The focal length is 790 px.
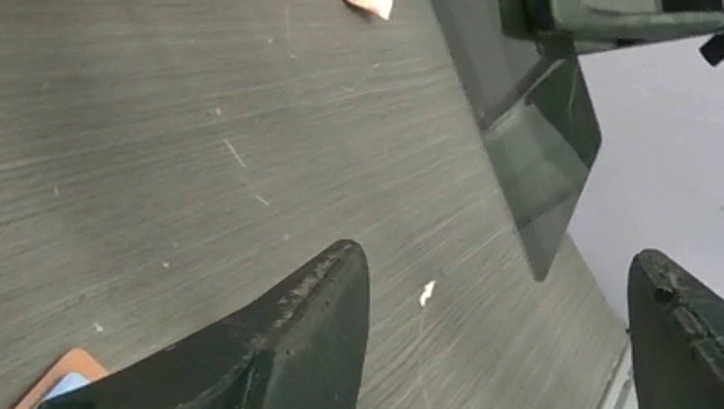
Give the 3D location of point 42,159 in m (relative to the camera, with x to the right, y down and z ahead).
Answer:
(-0.118, -0.017, 0.324)

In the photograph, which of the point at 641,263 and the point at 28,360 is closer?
the point at 641,263

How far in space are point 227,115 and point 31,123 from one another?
0.11m

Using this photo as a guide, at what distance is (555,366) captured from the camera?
0.57m

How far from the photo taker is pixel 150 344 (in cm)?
32.0

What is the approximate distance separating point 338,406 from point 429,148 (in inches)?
18.33

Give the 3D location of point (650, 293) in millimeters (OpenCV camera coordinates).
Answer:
(46, 14, 120)

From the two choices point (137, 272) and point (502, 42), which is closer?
point (502, 42)

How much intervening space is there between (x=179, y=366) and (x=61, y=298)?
22.3cm

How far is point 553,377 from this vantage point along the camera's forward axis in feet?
1.85

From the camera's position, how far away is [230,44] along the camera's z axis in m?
0.46

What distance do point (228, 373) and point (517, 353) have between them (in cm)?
47.3

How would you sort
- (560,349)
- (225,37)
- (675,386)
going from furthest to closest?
1. (560,349)
2. (225,37)
3. (675,386)

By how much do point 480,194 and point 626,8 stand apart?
44.1cm

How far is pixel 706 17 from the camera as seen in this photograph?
0.623 ft

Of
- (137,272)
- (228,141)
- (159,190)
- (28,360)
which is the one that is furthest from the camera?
(228,141)

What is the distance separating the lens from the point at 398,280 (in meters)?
0.47

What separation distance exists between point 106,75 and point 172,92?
0.116ft

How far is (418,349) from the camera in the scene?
0.45 metres

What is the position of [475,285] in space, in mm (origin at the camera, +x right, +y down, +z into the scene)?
(79, 56, 539)

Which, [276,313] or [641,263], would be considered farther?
[641,263]

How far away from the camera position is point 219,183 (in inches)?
15.46

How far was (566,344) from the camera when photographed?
60.5 cm
